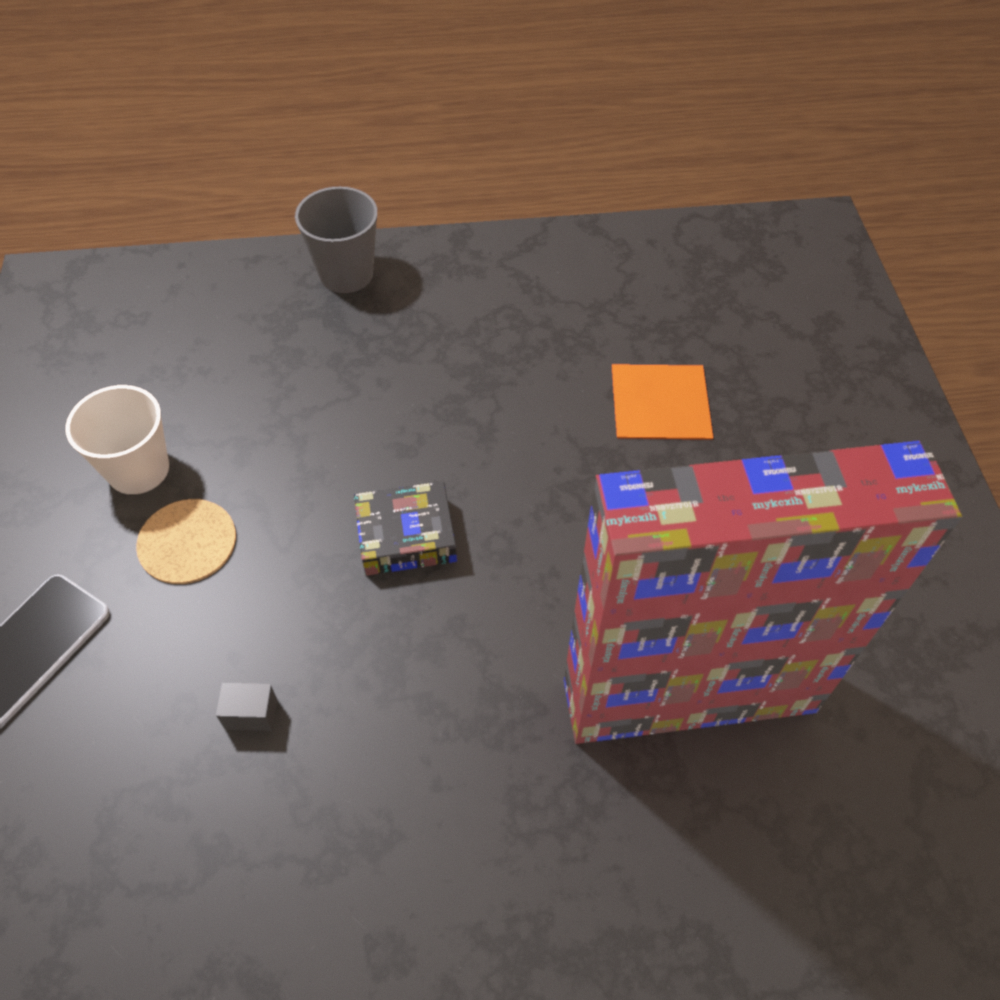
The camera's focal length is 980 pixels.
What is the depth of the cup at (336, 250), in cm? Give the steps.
True size: about 11.0 cm
Edges: (336, 187), (336, 291)
Size in pixels = 291 - 187 = 104 px
Distance = focal length * true size / size in pixels = 980 * 11.0 / 104 = 103.7 cm
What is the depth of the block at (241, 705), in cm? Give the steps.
True size: about 4.5 cm
Edges: (218, 705), (275, 707)
Size in pixels = sqrt((275 - 218)^2 + (707 - 705)^2) = 57 px
Distance = focal length * true size / size in pixels = 980 * 4.5 / 57 = 77.4 cm
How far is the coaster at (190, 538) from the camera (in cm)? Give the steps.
True size: about 8.8 cm
Edges: (141, 564), (230, 519)
Size in pixels = sqrt((230 - 141)^2 + (564 - 519)^2) = 100 px
Distance = focal length * true size / size in pixels = 980 * 8.8 / 100 = 86.2 cm
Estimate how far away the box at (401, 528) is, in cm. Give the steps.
True size: about 8.2 cm
Edges: (359, 535), (450, 521)
Size in pixels = sqrt((450 - 359)^2 + (535 - 521)^2) = 92 px
Distance = focal length * true size / size in pixels = 980 * 8.2 / 92 = 87.3 cm
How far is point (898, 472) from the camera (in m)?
0.579
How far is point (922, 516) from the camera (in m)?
0.562
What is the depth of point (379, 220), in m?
2.098
